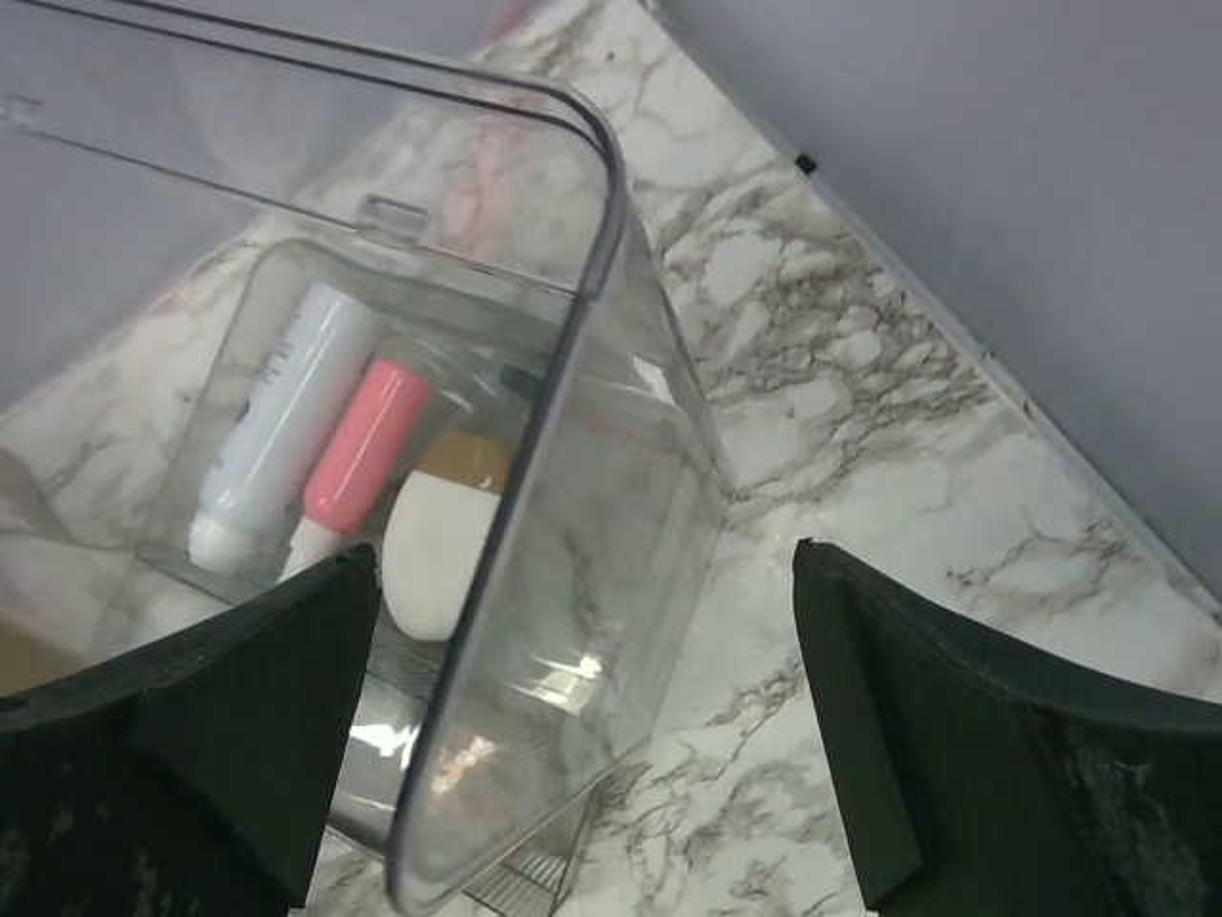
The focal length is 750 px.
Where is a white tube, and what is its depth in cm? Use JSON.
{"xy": [312, 373], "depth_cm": 36.8}
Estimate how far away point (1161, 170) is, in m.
0.286
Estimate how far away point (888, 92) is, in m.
0.409
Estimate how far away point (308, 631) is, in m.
0.114
